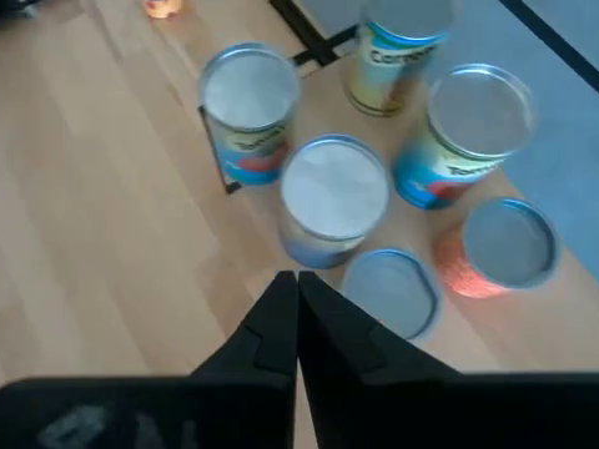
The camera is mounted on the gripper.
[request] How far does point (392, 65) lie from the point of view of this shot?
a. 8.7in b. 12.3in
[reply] b.
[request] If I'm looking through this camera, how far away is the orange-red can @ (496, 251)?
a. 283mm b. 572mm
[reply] a.
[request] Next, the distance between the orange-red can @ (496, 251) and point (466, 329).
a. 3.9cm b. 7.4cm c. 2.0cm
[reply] b.
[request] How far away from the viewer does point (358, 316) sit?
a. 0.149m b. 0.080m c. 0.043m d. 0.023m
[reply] b.
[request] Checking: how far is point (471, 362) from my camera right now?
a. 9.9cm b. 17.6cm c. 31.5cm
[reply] c.
